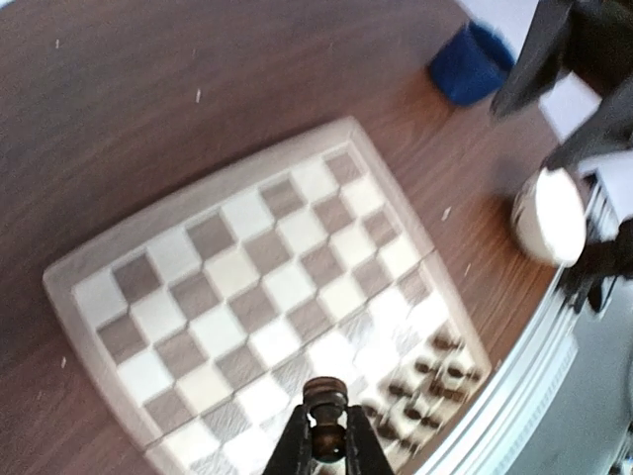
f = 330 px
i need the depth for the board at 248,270 23.0 cm
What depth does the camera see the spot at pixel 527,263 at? 37.4 cm
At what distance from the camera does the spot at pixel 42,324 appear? 18.8 cm
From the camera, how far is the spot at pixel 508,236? 36.8 cm
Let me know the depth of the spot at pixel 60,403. 18.2 cm
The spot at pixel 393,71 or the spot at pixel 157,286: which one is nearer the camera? the spot at pixel 157,286
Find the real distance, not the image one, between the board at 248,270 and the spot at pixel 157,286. 6.5 cm
